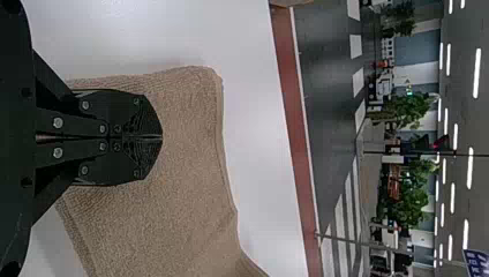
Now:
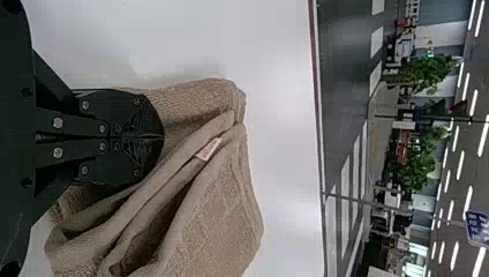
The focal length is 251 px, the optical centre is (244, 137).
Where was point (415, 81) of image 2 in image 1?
[398, 117]
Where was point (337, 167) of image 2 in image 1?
[330, 206]
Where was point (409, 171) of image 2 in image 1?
[403, 206]
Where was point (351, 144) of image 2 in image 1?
[342, 182]
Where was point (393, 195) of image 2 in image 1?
[390, 232]
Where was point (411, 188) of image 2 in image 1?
[407, 224]
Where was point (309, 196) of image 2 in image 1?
[292, 257]
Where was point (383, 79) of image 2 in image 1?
[368, 116]
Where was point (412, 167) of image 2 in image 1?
[405, 202]
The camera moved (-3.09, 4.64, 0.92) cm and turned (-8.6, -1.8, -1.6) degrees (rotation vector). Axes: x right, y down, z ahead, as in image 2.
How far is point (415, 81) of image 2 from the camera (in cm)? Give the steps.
Same point in image 1: (398, 117)
Lens distortion: small
Without the rotation = (398, 117) rotated by (8.6, 1.8, 1.6) degrees = (414, 82)
Disparity in x = 414 − 415 = -1 px, too small to triangulate
Estimated depth ≈ 742.5 cm
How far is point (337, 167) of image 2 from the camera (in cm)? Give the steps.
Same point in image 1: (330, 206)
Lens distortion: small
Without the rotation = (330, 206) rotated by (8.6, 1.8, 1.6) degrees = (335, 170)
Disparity in y = 170 − 167 = 3 px, too small to triangulate
Estimated depth ≈ 416.0 cm
